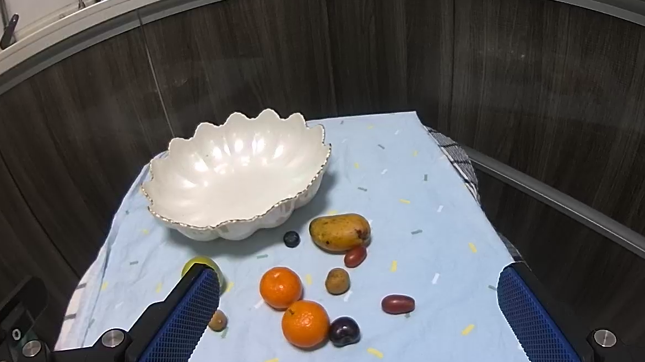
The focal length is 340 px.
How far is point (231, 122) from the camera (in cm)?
56.5
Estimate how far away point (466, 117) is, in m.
0.605
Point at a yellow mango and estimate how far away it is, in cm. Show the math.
Pixel: (340, 232)
Endpoints: (310, 237), (370, 231)
Apparent size = sqrt((370 - 310)**2 + (237 - 231)**2) = 60 px
Physical size ~ 7.0 cm
Depth = focal length * physical size / apparent size = 340 * 7.0 / 60 = 39.7 cm
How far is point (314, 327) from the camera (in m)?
0.278
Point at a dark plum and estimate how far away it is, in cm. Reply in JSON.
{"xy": [343, 331], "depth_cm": 28.4}
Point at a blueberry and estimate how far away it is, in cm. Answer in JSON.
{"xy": [291, 239], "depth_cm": 40.4}
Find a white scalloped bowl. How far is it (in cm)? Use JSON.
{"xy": [238, 173], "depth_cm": 53.1}
